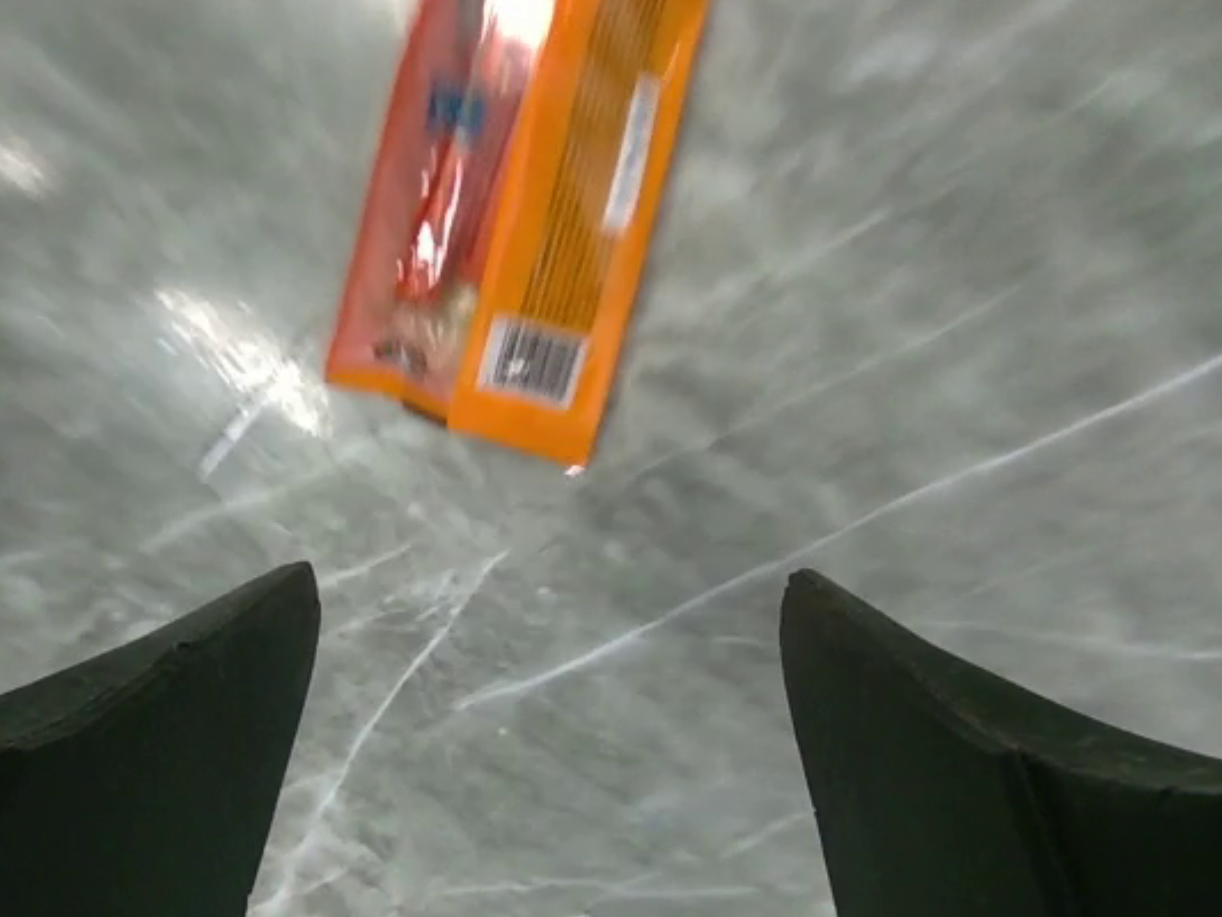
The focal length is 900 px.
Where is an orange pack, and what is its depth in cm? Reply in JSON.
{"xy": [544, 72], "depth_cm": 20.4}
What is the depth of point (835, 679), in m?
0.116
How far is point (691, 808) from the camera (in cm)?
26.9
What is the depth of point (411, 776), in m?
0.265
